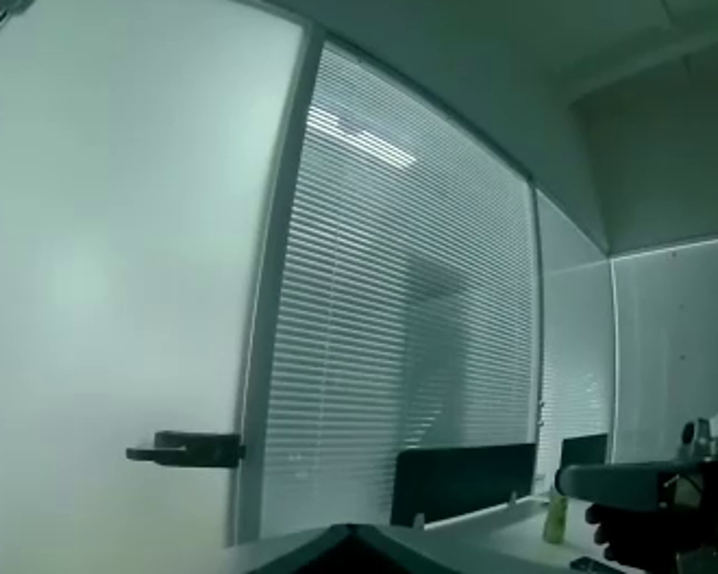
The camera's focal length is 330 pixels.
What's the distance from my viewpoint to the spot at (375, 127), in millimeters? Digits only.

1071

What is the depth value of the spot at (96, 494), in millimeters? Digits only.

450

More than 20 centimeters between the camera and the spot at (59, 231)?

yes

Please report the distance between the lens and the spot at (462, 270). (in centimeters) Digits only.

115.3

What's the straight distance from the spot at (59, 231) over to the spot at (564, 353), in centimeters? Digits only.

192.5

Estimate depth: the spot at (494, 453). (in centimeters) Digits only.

100.1

